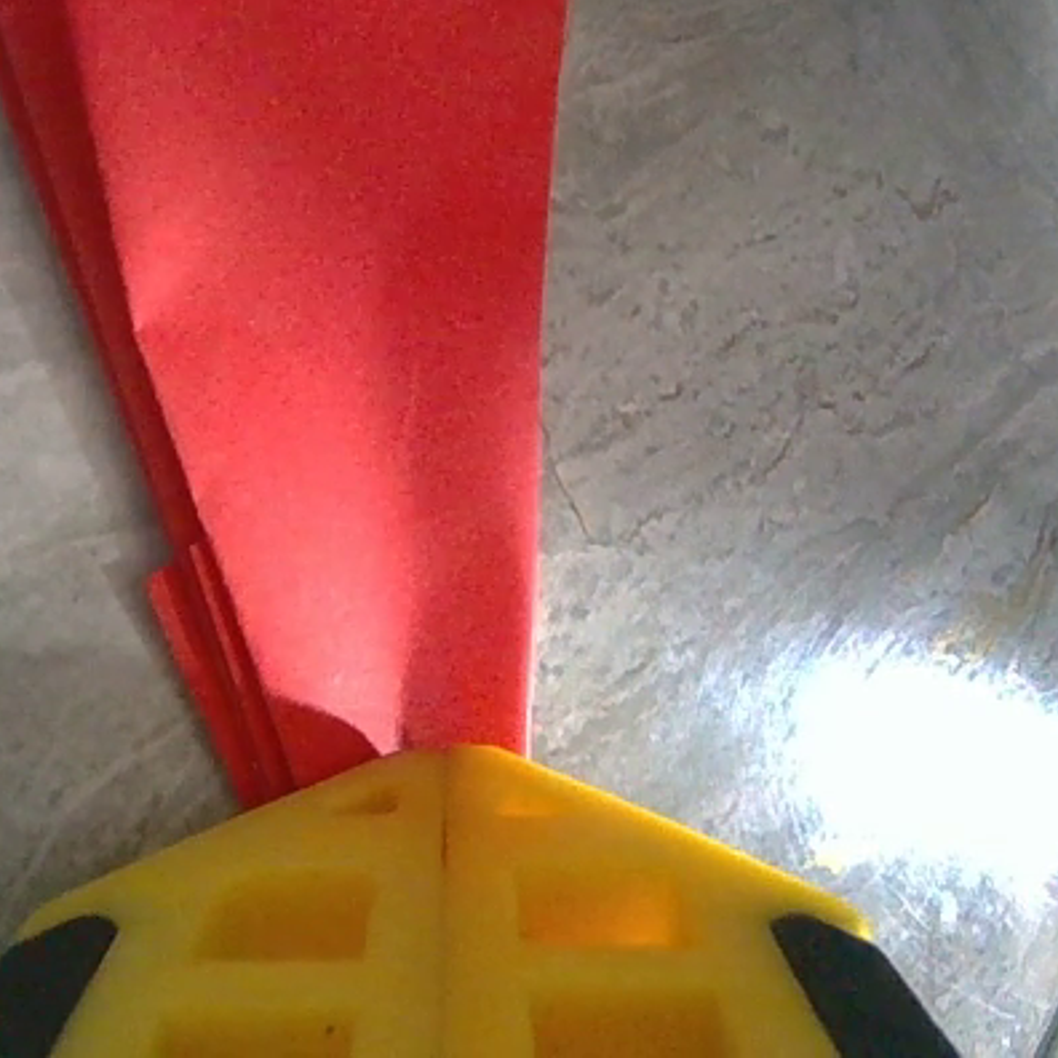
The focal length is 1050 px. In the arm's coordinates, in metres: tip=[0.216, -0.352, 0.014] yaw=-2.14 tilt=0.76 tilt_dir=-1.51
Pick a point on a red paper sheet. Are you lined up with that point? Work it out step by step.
Red paper sheet: at (263, 1)
Where the gripper would land if it went straight down: (417, 802)
Error right in the image: about -0.020 m
Error up in the image: about 0.065 m
Image right, in the arm's axes = (cos(yaw), sin(yaw)) = (cos(-2.14), sin(-2.14)) = (-0.539, -0.842)
Image up, in the arm's axes = (-sin(yaw), cos(yaw)) = (0.842, -0.539)
Move = error right * image right + error up * image up = -0.020 * (-0.539, -0.842) + 0.065 * (0.842, -0.539) = (0.066, -0.018) m
New position = tip + move = (0.216, -0.352) + (0.066, -0.018) = (0.282, -0.370) m
Length of the move = sqrt(0.066^2 + (-0.018)^2) = 0.068 m
Lined up (within 0.02 m)? 0.068 >= 0.02, so no
